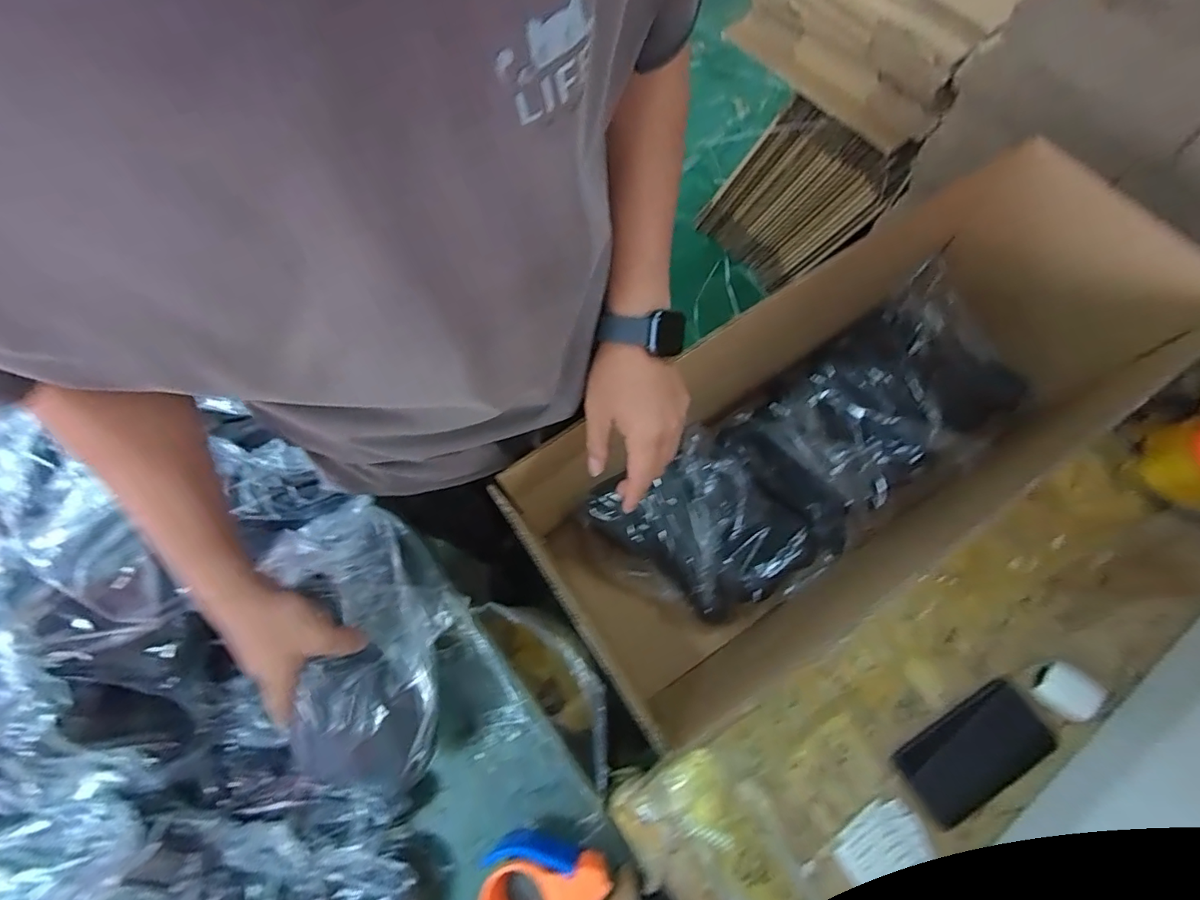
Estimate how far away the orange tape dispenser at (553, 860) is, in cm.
57.0
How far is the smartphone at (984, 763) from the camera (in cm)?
55.7
